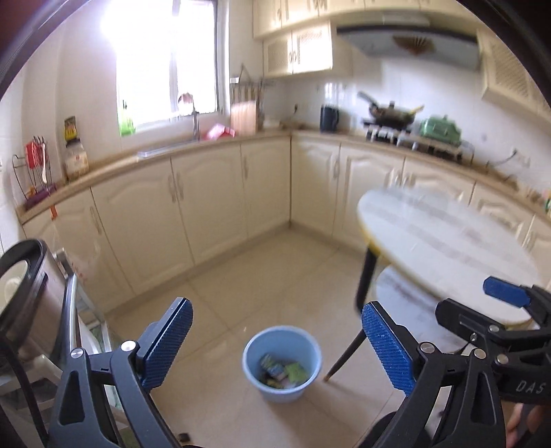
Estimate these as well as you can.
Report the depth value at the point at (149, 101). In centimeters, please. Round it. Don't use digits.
ninety-eight centimetres
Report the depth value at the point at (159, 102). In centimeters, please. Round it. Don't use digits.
one hundred three centimetres
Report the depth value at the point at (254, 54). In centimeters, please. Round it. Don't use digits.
one hundred three centimetres
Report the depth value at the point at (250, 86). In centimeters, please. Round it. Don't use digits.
one hundred eighteen centimetres
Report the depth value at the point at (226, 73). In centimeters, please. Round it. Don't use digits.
one hundred twenty-two centimetres
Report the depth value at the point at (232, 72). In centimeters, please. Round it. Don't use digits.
one hundred twenty-one centimetres
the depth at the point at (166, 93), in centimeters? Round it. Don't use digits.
one hundred three centimetres
